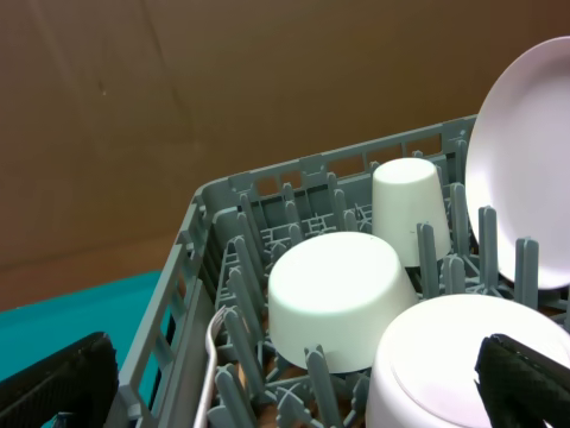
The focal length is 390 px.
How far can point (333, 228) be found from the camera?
1.618ft

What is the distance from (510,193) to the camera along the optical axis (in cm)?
32.9

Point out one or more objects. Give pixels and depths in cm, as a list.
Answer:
- fork (211, 345): 32.5 cm

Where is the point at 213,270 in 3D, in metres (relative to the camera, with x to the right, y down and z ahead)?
(-0.080, 0.063, 0.436)

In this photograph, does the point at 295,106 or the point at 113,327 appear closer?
the point at 113,327

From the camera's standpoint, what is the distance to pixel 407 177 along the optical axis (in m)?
0.326

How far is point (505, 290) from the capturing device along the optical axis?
312 millimetres

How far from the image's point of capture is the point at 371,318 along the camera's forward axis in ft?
0.780

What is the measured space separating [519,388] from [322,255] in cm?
21.6

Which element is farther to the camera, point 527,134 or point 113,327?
point 113,327

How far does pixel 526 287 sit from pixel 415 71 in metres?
0.385

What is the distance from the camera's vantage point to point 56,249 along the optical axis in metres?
0.680

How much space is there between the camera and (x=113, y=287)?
1.643 feet

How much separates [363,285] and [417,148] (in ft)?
0.975

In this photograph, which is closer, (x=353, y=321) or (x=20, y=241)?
(x=353, y=321)

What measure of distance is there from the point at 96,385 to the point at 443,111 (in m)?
0.594

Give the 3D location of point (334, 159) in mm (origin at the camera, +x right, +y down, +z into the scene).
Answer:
(63, -69, 490)

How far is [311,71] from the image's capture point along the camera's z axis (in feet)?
1.803
